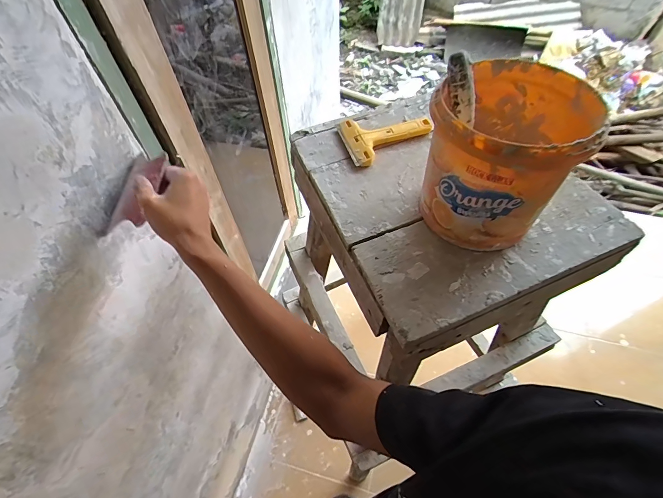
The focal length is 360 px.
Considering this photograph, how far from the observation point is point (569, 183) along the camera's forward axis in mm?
509

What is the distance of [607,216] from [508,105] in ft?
0.650

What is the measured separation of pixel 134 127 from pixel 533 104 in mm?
508

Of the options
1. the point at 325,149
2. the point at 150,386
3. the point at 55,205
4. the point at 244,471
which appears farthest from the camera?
the point at 244,471

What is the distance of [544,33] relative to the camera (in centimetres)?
209.5

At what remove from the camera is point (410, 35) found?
2356 mm

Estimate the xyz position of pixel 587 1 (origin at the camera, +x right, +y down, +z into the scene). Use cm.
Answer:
(142.5, -137.9, 198.7)

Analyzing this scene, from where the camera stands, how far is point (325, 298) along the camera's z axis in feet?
2.559

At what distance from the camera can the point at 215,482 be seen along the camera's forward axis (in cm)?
101.7

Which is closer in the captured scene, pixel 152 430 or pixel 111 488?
pixel 111 488

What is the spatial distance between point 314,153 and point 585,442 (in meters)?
0.467

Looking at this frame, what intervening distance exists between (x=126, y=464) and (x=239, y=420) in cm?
53.0

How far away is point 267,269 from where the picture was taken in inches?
43.20

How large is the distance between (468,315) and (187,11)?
1.905 feet

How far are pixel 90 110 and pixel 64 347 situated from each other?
0.960ft

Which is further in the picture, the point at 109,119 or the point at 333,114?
the point at 333,114

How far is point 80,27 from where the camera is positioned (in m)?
0.383

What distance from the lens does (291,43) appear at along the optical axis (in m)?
0.897

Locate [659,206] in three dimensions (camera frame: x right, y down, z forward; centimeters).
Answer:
(178.1, -23.1, 193.9)

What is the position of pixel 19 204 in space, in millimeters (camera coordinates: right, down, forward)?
(-317, -45, 362)

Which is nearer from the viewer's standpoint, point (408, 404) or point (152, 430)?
point (408, 404)

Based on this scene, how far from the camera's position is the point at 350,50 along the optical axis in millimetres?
2608

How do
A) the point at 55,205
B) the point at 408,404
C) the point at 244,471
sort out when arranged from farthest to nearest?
1. the point at 244,471
2. the point at 55,205
3. the point at 408,404
